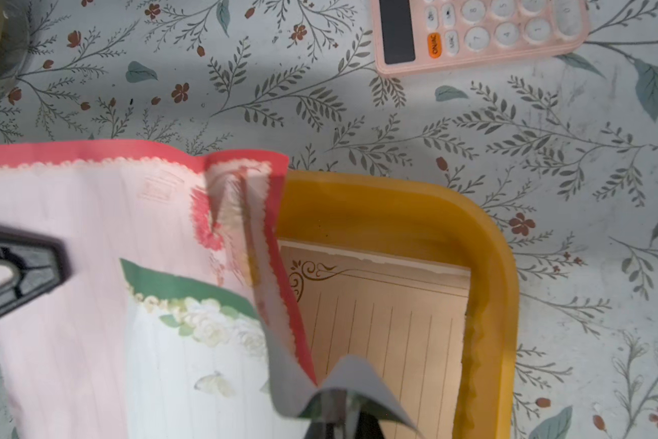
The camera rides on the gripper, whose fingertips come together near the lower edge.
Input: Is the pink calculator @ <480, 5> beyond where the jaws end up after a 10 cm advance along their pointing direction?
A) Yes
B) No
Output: A
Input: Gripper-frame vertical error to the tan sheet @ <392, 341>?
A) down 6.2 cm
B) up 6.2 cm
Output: A
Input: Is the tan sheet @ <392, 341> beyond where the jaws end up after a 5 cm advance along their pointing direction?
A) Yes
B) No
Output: A
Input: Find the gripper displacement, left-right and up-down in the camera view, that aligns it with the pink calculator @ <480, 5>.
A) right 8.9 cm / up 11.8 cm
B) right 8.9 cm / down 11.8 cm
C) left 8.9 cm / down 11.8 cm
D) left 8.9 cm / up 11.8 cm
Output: A
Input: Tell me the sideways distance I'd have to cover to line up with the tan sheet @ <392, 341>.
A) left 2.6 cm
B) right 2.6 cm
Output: B
